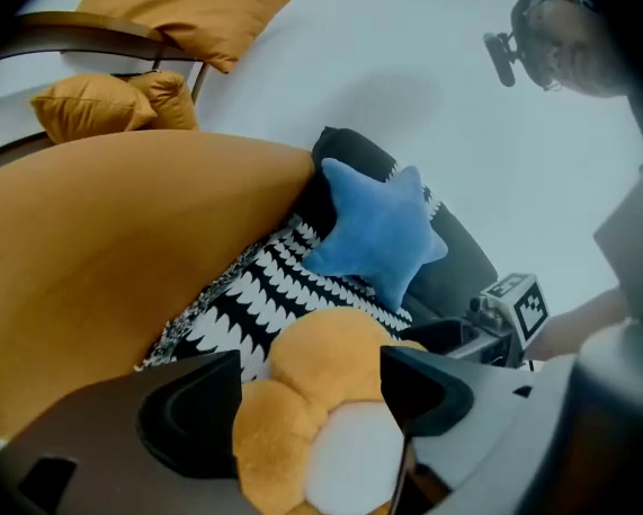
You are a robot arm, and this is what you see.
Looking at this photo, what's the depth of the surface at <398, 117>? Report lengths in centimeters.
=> 38.5 centimeters
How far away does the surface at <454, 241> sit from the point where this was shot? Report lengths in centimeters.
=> 44.3 centimeters
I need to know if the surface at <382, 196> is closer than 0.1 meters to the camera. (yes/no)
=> no
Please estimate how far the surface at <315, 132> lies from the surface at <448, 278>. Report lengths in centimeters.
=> 60.2 centimeters
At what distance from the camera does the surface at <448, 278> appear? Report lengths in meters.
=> 0.461 meters
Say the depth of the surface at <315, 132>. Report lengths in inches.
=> 17.6 inches
